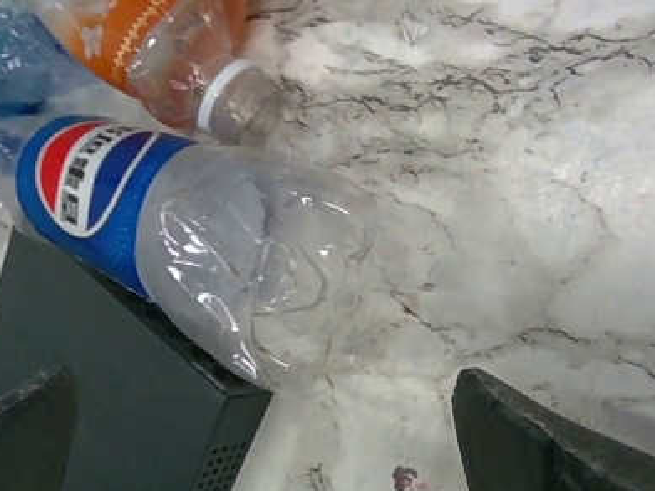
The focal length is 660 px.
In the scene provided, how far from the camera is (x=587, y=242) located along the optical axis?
0.177 metres

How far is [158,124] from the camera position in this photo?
0.282 metres

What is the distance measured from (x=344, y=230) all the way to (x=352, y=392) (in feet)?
0.228

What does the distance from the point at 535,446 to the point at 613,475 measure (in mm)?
16

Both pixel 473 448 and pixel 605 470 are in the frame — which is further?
pixel 473 448

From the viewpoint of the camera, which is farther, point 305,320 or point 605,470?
point 305,320

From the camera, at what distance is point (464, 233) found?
0.647ft

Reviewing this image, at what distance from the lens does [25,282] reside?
0.965 feet

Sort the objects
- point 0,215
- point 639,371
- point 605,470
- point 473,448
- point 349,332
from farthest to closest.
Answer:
point 0,215, point 349,332, point 639,371, point 473,448, point 605,470

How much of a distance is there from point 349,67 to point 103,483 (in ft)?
0.605

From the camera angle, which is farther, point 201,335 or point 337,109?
point 337,109

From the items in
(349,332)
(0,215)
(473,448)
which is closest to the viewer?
(473,448)

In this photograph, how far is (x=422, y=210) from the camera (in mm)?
206

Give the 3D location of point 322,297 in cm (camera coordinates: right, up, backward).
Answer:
(-0.1, -1.3, -16.9)

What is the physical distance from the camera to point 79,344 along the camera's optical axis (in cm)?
26.7

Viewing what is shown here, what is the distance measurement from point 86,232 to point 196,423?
75 millimetres

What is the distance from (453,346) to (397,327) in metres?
0.020

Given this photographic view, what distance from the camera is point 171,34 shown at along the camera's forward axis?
22.0 centimetres

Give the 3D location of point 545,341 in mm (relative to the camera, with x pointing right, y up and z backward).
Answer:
(59, -26, -181)

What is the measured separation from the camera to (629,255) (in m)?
0.171

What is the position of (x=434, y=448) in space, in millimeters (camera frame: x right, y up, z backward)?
(32, -62, -197)

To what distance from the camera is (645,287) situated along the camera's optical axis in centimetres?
16.8

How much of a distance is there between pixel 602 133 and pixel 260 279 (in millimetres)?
97
